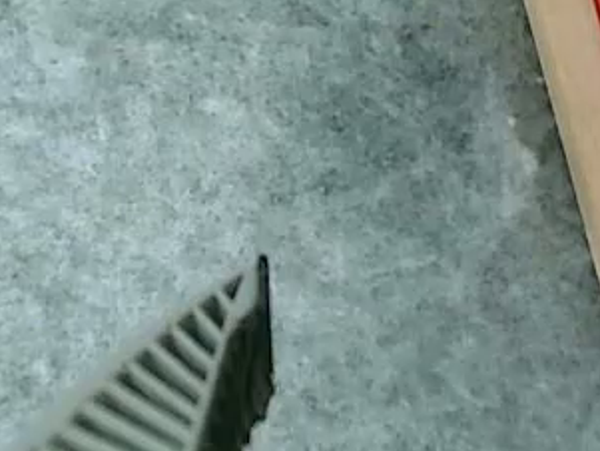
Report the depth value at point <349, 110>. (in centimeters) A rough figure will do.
17 cm
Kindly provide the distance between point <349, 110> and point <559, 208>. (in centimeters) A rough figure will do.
4 cm
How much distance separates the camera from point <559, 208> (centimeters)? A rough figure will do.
17 cm
